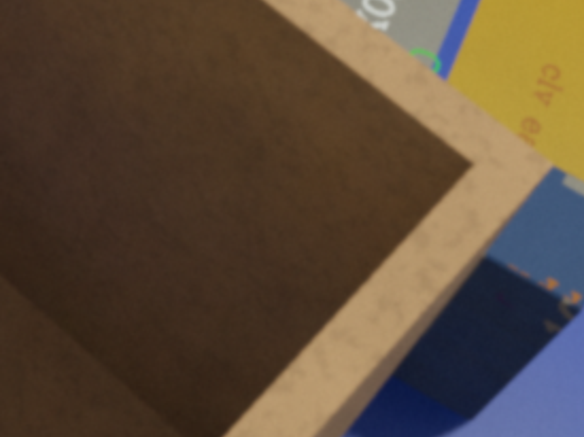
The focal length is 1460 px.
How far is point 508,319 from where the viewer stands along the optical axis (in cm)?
42.7

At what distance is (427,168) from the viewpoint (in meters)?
0.278

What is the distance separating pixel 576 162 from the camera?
0.542m

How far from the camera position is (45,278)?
1.466 ft
